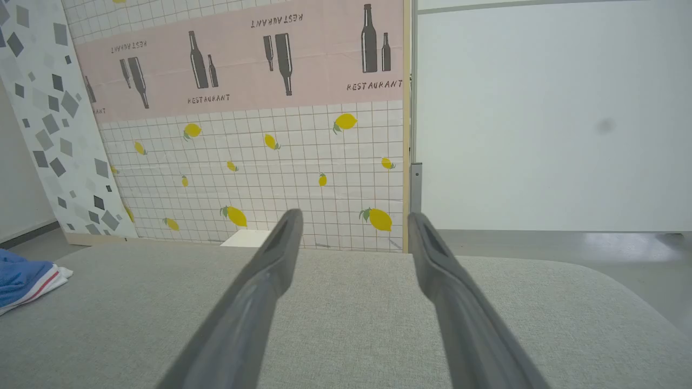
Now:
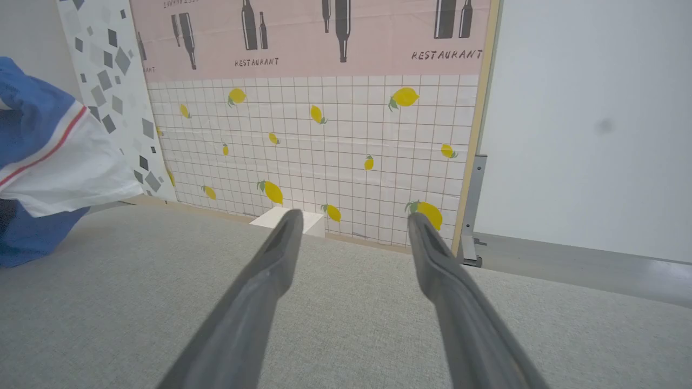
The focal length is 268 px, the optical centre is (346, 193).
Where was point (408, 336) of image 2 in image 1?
[351, 304]
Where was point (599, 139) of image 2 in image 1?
[505, 141]
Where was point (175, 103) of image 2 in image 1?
[130, 141]
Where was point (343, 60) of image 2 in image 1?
[288, 94]
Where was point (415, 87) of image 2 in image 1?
[353, 113]
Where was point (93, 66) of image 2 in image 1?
[37, 111]
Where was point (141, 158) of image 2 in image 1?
[96, 197]
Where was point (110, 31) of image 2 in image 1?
[55, 76]
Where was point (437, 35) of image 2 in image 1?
[365, 70]
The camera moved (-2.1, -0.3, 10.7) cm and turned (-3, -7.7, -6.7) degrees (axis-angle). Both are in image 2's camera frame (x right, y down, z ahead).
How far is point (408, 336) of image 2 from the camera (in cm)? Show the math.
Same point in image 1: (351, 304)
Lens distortion: small
Without the rotation = (351, 304) rotated by (3, 7.7, 6.7) degrees = (375, 291)
Parallax in y = 291 - 336 = -45 px
Pixels from centre = 291 - 193 = 98 px
Depth = (focal length × move down - pixels from centre × move ahead) / parallax = (268 × (-0.3) - 98 × 10.7) / (-45) = (-80.4 - 1048.6) / (-45) = -1129 / (-45) = 25.1 cm
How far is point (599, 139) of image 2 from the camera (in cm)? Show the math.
Same point in image 1: (505, 141)
Lens distortion: too large to triangulate
Depth ≈ 75.7 cm
